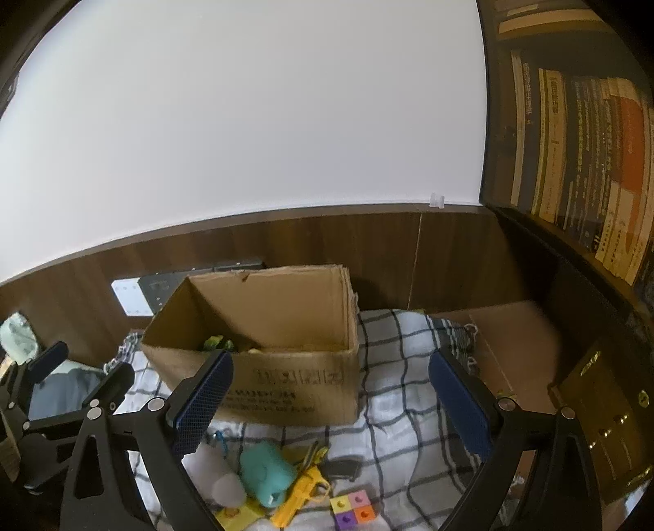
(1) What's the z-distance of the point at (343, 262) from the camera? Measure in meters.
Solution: The point at (343, 262) sits about 0.39 m away.
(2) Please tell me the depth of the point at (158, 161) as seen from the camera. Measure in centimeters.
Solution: It's roughly 31 cm from the lens.
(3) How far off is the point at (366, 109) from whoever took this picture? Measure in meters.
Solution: It's roughly 0.30 m from the lens.
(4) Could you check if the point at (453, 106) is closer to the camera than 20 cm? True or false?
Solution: false
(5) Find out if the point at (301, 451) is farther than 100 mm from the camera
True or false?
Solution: true
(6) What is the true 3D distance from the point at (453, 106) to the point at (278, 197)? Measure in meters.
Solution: That's roughly 0.32 m.
